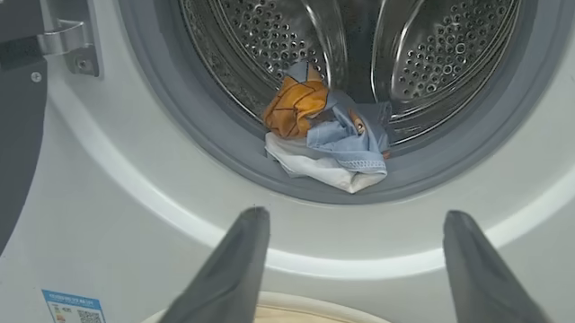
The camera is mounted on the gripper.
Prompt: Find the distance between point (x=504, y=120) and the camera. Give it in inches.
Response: 13.0

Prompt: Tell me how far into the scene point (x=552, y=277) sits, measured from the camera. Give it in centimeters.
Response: 38.1

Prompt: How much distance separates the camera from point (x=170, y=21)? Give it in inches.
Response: 14.8

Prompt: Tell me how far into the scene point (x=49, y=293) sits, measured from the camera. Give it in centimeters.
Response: 54.5

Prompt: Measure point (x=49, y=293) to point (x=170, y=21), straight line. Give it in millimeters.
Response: 358

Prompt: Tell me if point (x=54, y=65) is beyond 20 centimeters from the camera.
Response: Yes

